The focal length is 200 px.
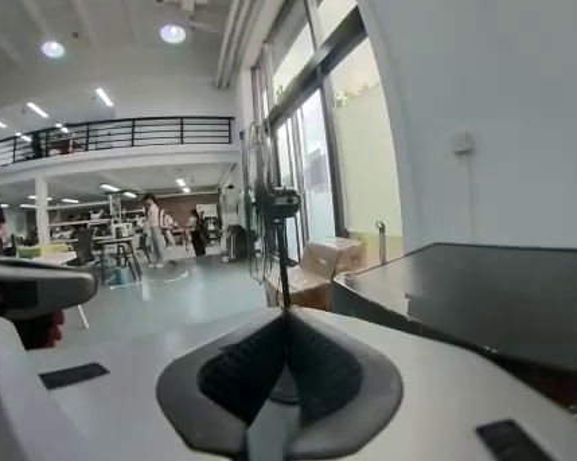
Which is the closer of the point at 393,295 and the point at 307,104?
the point at 393,295

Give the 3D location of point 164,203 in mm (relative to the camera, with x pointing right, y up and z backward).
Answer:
(-3649, 722, -5401)

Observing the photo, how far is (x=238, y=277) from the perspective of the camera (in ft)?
10.531

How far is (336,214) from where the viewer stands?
2104mm

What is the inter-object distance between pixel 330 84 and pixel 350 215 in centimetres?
148.1

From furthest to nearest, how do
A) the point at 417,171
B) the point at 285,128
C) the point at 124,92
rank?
1. the point at 124,92
2. the point at 285,128
3. the point at 417,171

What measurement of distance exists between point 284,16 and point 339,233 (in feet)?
12.962

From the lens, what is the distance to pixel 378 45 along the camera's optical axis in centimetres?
89.7

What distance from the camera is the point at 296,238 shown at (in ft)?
10.067

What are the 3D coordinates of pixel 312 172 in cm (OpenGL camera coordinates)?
(30.7, 72.3, -246.9)

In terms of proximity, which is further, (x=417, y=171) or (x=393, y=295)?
(x=417, y=171)

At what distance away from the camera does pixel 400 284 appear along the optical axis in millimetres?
393

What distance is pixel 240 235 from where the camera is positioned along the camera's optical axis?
14.927 ft

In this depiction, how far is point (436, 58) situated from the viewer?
25.68 inches

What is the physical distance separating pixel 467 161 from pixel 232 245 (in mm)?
4323

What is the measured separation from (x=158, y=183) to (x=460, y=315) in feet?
22.001

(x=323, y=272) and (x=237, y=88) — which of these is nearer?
(x=323, y=272)

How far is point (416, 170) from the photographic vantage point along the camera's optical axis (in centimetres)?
95.2

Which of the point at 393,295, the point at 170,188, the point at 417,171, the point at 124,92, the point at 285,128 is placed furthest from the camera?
the point at 170,188

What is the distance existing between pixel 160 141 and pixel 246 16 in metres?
3.468

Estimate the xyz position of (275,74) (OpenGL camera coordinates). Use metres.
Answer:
(-0.260, 3.010, -3.252)

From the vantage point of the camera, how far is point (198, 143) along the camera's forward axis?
449.8 cm

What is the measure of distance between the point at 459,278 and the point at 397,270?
0.152 m
